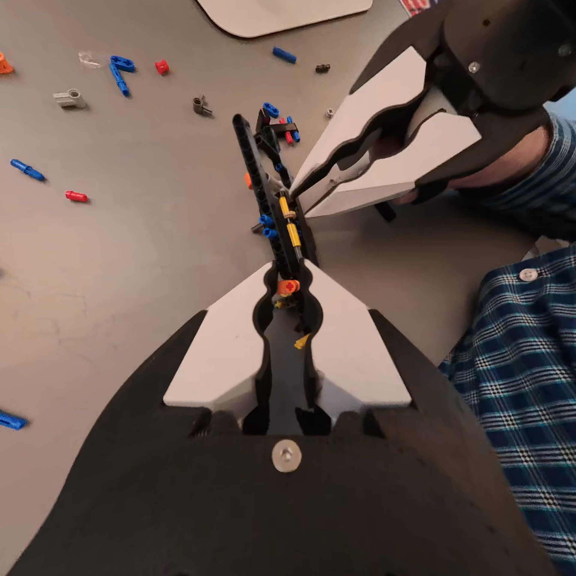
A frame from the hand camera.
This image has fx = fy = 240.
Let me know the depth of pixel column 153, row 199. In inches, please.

7 inches.

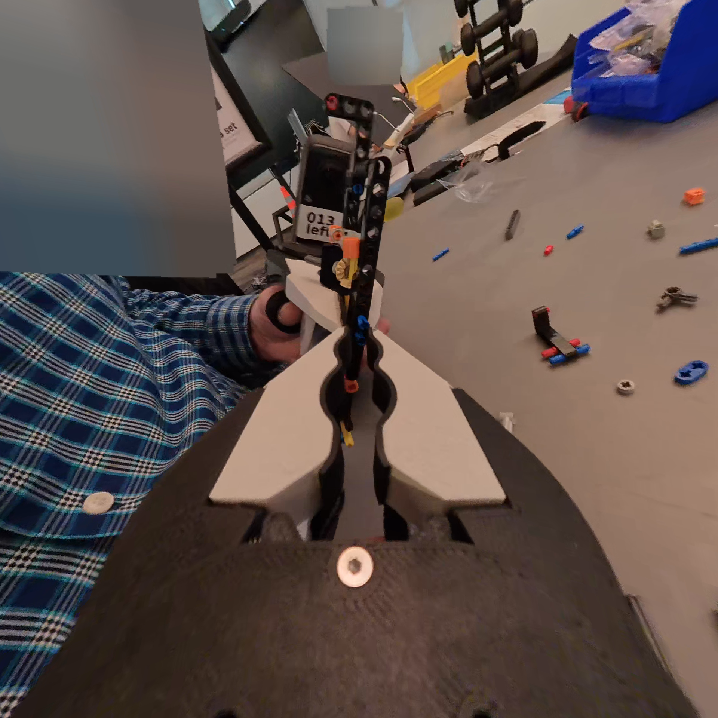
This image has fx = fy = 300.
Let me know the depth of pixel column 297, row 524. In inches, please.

3 inches.

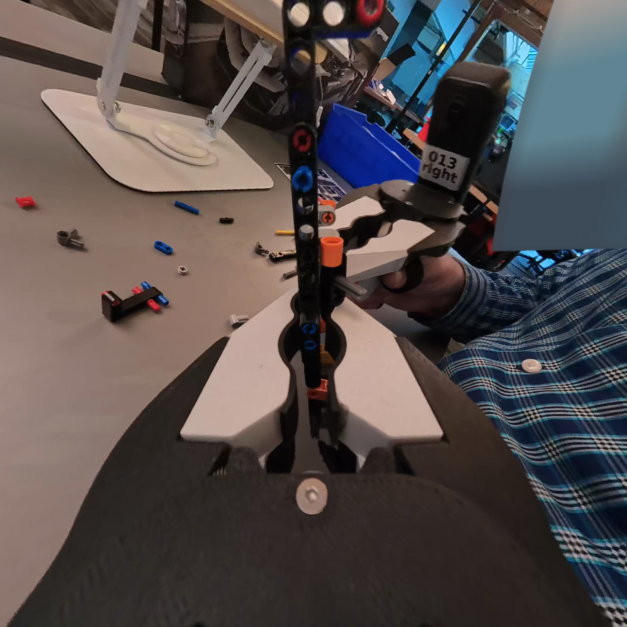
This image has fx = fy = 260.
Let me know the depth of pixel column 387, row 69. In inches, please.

118 inches.

